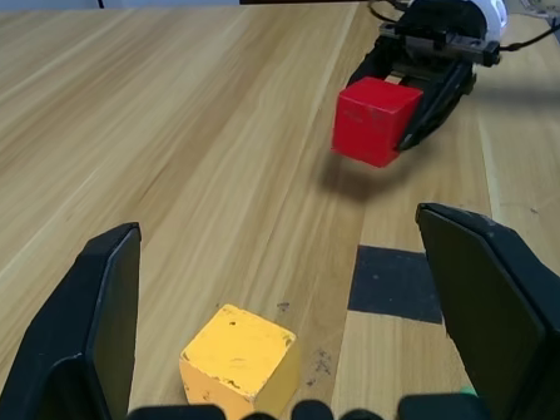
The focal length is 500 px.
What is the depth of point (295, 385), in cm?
23.6
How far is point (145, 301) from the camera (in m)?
0.297
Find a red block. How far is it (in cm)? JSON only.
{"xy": [376, 108], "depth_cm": 29.6}
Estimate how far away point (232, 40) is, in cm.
64.5
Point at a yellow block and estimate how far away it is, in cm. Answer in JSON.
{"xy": [239, 365], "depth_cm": 20.9}
